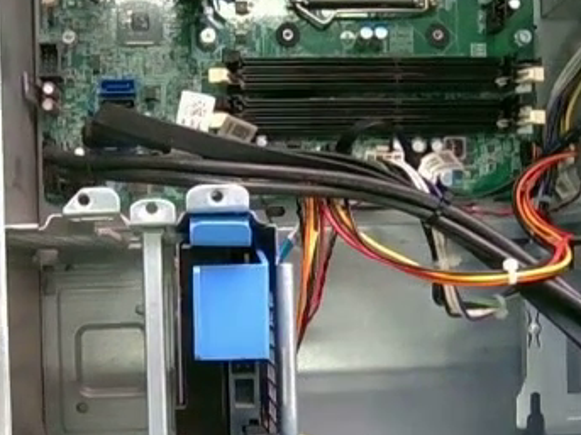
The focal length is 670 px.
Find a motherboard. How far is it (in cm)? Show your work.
Position in the image: (305, 5)
Edge pixels: (39, 30), (534, 30)
Apparent span = 534 − 39 = 495 px
Actual span ≈ 24.4 cm
Distance = focal length × actual span / apparent span = 670 × 24.4 / 495 = 33.0 cm
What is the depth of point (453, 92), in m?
0.330
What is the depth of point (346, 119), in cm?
32.1
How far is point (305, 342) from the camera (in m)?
0.344
